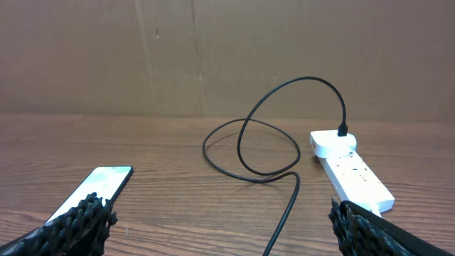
**How much reach is still needed along the approach axis to get level with the phone @ (104, 181)?
(a) 45.6 centimeters
(b) 24.5 centimeters**
b

**In image terms, is the phone @ (104, 181) left of the end effector?
(a) No
(b) Yes**
b

